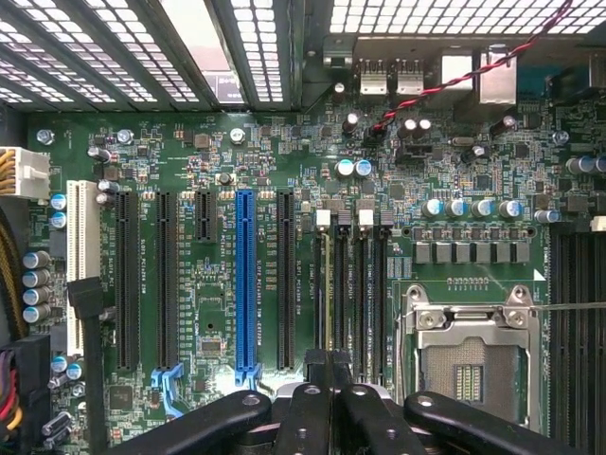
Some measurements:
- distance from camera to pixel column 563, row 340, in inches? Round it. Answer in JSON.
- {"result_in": 8}
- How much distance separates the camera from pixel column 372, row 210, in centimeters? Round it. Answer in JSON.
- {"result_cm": 19}
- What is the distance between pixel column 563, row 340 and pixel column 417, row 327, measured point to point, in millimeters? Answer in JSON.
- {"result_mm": 80}
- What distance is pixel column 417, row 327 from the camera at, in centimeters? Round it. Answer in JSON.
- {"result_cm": 19}
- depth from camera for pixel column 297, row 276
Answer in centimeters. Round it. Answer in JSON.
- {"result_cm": 20}
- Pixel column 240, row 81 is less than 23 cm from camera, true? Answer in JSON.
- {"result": true}
